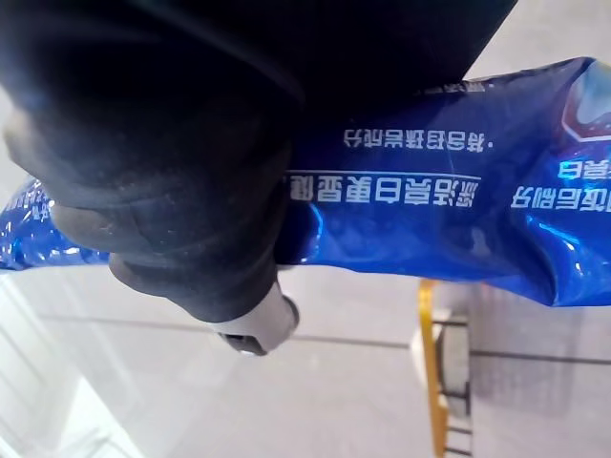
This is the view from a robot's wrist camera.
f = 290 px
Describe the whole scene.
A black gripper with a light grey tip reaches in from the top and holds a glossy blue package across the view. The white Chinese text on the package appears upside down. Below it is a pale floor with dark lines between the tiles, and a yellow-orange strip stands out in the blurry background towards the lower right.

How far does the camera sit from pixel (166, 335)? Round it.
84 centimetres

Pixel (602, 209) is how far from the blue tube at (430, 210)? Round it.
5 centimetres

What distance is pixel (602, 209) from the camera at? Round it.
8 centimetres

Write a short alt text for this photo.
Black gripper holding a glossy blue package printed with upside-down Chinese text.

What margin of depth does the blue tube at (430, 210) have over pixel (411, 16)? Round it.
2 centimetres

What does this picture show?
A dark gripper is holding a shiny blue package with white Chinese writing above a pale tiled floor.

